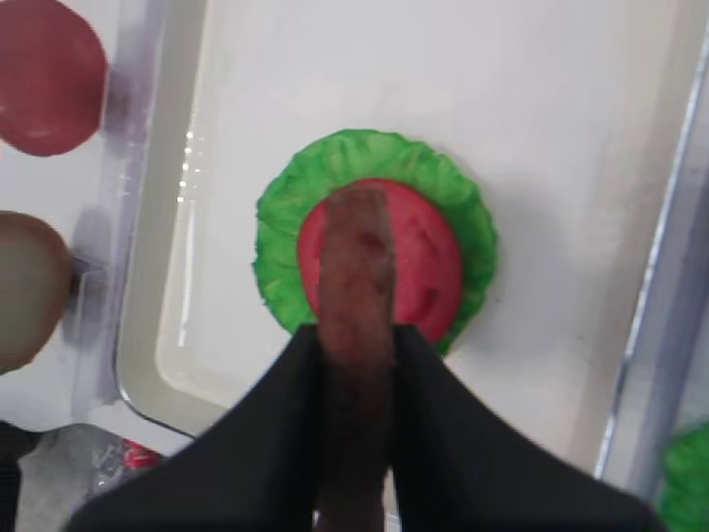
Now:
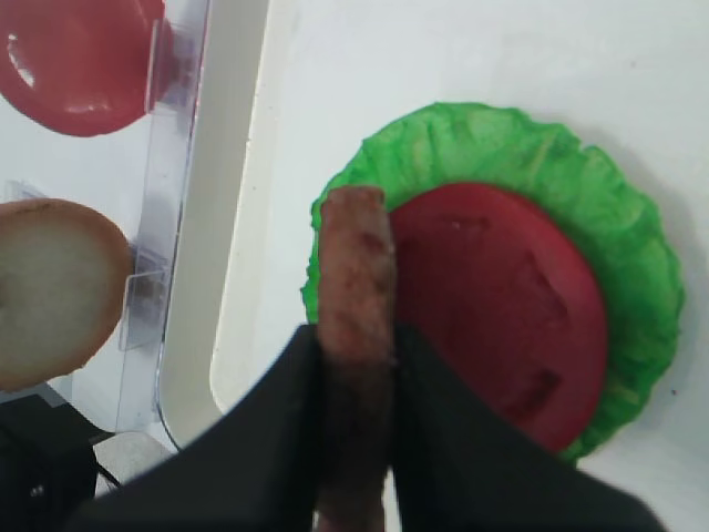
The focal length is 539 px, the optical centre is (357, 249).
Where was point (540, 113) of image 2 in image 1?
[408, 135]
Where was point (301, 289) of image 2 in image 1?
[252, 264]
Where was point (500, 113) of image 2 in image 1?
[386, 135]
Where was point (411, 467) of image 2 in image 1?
on the gripper
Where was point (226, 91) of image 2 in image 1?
[170, 120]
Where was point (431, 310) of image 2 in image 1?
hidden
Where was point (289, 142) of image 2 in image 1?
[224, 158]
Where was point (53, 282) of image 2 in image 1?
[9, 285]
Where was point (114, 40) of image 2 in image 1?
[71, 79]
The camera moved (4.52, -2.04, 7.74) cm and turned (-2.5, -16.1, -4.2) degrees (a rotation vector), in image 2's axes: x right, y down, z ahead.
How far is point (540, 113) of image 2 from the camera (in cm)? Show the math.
Match in image 1: (408, 135)
Lens distortion: small
With the camera's turn undone = (408, 135) rotated by (2.5, 16.1, 4.2) degrees = (581, 111)
Shift in x = 581 - 540 = 41 px
Pixels from centre = 581 - 357 = 224 px
Depth = (focal length · move right - pixels from centre · move ahead) / shift = (539 · 4.52 - 224 · 7.74) / 41 = (2436.28 - 1733.76) / 41 = 702.52 / 41 = 17.1 cm
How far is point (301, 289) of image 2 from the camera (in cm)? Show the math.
Match in image 1: (252, 264)
Lens distortion: small
With the camera's turn undone = (252, 264) rotated by (2.5, 16.1, 4.2) degrees = (405, 238)
Shift in x = 405 - 301 = 104 px
Pixels from centre = 405 - 357 = 48 px
Depth = (focal length · move right - pixels from centre · move ahead) / shift = (539 · 4.52 - 48 · 7.74) / 104 = (2436.28 - 371.52) / 104 = 2064.76 / 104 = 19.9 cm
